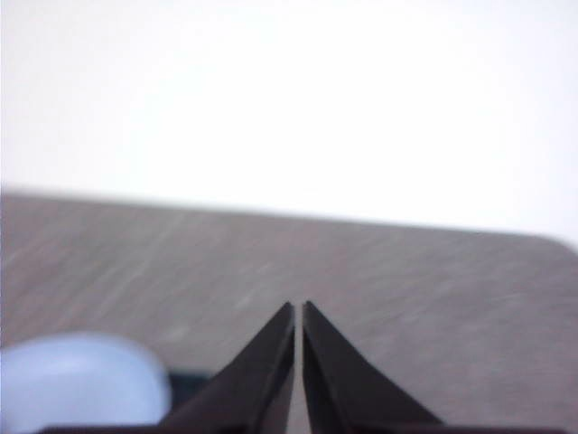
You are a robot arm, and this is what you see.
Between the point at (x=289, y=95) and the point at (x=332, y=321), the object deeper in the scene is the point at (x=289, y=95).
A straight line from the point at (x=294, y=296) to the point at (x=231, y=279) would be 3.4 inches long.
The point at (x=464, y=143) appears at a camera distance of 27.0 inches.
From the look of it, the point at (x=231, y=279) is 21.2 inches from the camera.
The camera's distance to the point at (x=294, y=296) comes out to 20.5 inches.
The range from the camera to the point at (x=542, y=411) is 15.4 inches.
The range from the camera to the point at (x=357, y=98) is 26.1 inches.
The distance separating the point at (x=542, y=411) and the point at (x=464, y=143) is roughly 16.9 inches.
